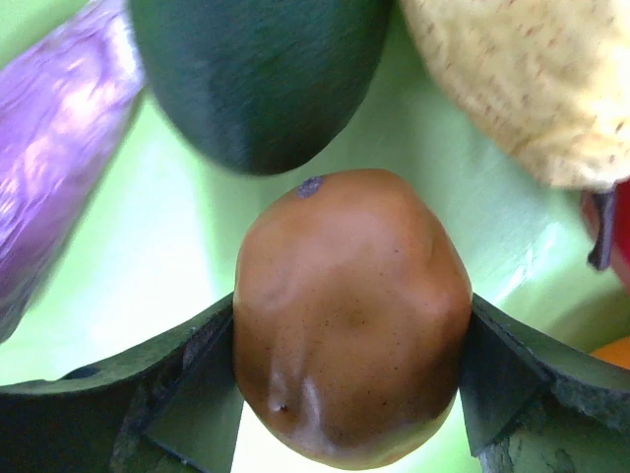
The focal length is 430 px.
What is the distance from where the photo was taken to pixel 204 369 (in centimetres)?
9.7

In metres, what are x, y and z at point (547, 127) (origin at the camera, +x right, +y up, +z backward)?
(0.045, 0.021, -0.078)

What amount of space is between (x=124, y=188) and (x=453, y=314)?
12.2 centimetres

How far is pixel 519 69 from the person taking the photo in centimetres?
7.3

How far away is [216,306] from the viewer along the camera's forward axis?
4.72 inches

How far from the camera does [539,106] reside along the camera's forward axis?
0.08 m

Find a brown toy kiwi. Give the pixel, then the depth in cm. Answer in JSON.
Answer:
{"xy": [352, 295], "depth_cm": 9.5}

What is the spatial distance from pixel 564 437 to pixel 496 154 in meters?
0.09

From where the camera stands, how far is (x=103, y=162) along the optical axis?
0.459ft

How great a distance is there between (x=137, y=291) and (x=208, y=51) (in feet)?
0.39

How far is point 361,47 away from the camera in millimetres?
90

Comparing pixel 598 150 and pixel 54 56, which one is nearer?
pixel 598 150

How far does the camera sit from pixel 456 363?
107 mm

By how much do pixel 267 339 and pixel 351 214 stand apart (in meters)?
0.04

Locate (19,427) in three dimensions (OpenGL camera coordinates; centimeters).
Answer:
(-3.3, -2.2, -5.1)

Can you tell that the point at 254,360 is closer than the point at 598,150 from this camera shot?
No

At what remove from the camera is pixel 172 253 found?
166 millimetres

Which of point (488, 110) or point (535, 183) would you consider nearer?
point (488, 110)
